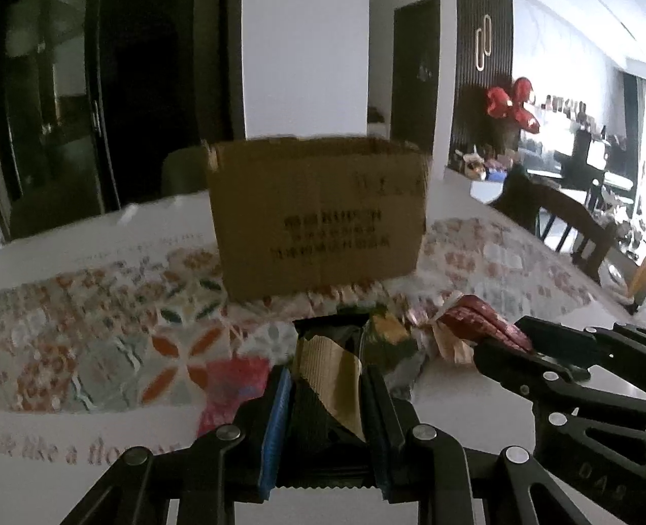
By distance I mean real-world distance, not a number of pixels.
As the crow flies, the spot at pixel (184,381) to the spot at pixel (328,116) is 56.2 inches.
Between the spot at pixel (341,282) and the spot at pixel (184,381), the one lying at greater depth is the spot at pixel (341,282).
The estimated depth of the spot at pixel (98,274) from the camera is 15.7 inches.
